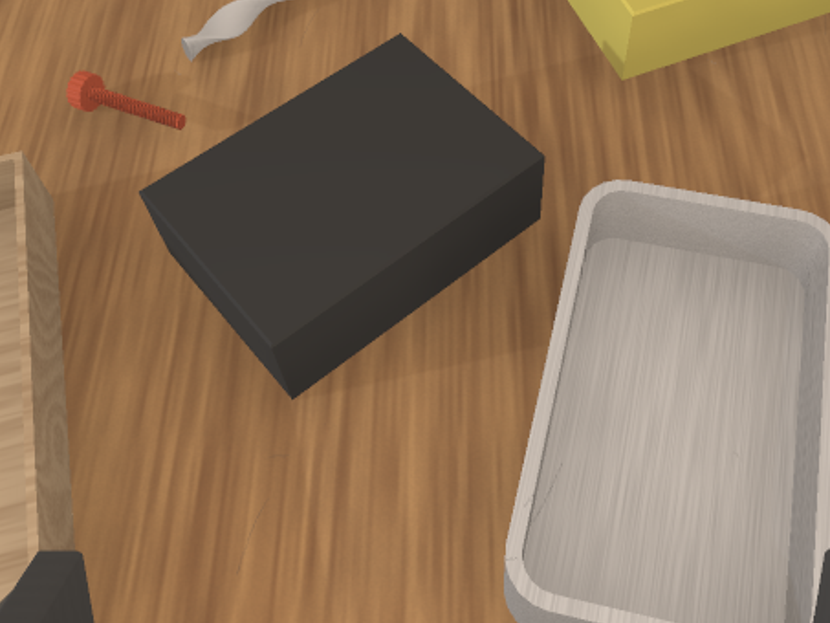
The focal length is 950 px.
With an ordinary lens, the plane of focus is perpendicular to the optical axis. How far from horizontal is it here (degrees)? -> 31 deg
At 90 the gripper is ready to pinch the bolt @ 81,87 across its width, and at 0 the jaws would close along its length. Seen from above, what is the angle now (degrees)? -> 23 deg
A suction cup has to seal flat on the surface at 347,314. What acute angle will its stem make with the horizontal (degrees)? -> 0 deg
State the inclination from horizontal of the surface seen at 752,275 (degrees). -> 0 deg
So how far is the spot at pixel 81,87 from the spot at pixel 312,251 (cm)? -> 11.1 cm
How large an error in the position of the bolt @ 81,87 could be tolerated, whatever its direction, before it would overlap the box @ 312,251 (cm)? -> 3.4 cm
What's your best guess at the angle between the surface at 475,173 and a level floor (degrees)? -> 0 deg
